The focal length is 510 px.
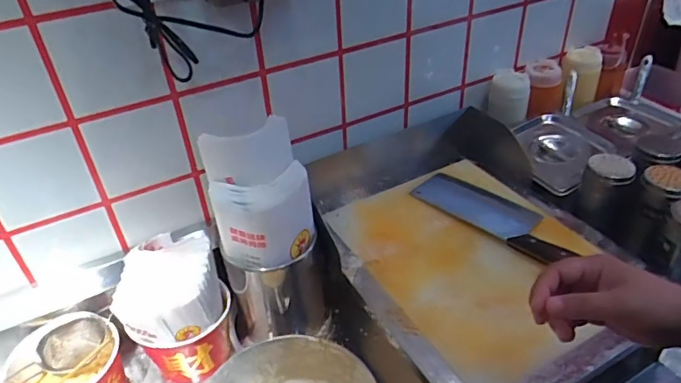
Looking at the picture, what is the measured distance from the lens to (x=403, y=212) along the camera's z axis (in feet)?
2.45

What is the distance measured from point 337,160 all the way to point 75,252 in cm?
38.2

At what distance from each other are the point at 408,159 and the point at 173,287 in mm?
416

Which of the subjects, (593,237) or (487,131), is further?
(487,131)

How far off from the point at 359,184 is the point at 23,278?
0.48 meters

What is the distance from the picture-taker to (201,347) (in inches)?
25.54

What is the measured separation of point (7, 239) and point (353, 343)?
0.47m

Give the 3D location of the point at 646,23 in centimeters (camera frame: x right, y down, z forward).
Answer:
(60.9, -33.5, 101.3)

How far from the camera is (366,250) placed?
0.69 metres

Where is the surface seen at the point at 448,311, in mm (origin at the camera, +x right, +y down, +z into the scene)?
(127, 141, 597)

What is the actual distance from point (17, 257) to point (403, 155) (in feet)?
1.83

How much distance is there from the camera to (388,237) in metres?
0.71

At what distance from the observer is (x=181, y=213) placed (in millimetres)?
729

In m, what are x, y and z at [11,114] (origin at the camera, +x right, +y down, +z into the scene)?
(-0.358, -0.084, 0.555)

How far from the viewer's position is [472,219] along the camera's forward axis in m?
0.72

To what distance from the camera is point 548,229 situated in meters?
0.70

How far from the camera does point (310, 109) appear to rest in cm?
76.9

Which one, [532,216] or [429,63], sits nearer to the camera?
[532,216]

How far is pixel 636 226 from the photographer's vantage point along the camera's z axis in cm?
69.2

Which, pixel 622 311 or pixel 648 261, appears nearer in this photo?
pixel 622 311

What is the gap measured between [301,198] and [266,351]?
0.645ft

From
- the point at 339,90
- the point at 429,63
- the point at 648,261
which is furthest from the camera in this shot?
the point at 429,63

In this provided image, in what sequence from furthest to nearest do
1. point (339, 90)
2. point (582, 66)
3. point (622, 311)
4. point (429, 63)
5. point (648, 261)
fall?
point (429, 63) > point (582, 66) > point (339, 90) > point (648, 261) > point (622, 311)
